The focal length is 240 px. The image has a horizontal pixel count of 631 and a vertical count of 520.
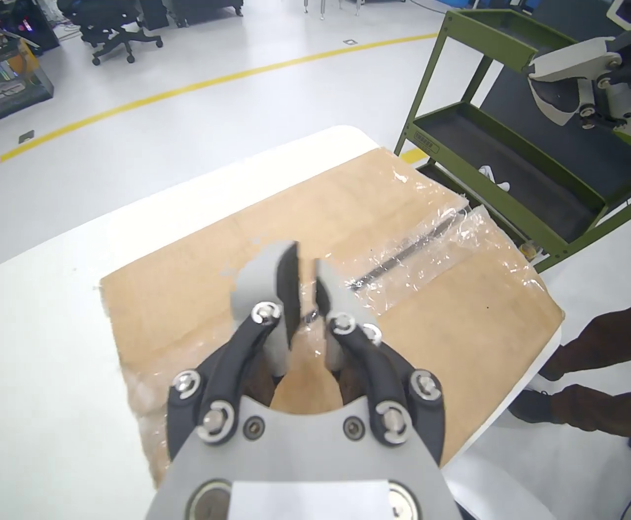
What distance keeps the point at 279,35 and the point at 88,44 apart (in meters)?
2.005

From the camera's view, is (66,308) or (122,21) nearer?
(66,308)

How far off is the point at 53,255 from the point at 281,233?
439 millimetres

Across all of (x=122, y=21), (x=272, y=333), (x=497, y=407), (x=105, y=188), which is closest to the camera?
(x=272, y=333)

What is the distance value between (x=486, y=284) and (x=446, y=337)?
6.4 centimetres

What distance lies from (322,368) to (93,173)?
1.733m

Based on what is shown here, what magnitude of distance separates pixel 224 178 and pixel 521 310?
0.481 meters

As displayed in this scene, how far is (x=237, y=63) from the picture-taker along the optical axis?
1.903 meters

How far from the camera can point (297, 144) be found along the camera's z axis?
0.508m

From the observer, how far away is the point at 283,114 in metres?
1.569

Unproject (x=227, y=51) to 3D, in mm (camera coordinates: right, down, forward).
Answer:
(-705, -1899, 2004)

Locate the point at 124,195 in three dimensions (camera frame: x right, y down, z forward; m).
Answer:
(-0.952, -0.351, 1.187)

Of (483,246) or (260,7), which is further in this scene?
(260,7)

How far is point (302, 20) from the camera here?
244.7 cm

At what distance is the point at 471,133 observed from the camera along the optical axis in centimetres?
87.3

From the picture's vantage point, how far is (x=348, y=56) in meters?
2.047

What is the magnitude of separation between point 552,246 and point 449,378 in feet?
2.507

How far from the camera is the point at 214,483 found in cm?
4.8

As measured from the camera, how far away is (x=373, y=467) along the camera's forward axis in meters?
0.050

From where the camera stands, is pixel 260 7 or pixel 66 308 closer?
pixel 66 308

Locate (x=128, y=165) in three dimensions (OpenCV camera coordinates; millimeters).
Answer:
(-1017, -555, 1291)

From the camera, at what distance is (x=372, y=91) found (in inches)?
69.86

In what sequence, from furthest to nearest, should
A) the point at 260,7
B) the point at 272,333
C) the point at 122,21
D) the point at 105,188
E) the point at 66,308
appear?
the point at 260,7 > the point at 122,21 > the point at 105,188 > the point at 66,308 > the point at 272,333
